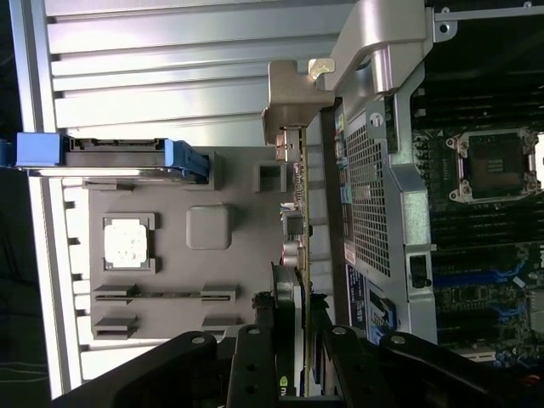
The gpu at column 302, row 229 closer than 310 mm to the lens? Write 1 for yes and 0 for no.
1
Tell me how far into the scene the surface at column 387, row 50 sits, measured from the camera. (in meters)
Looks like 0.200 m.
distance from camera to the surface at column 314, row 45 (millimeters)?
It's about 361 mm away.
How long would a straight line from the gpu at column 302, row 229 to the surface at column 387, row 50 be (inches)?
It's about 5.0 in.
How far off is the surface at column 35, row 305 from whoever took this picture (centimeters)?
Around 117.7 cm.
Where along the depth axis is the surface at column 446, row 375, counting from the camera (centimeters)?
Approximately 8.5 cm.
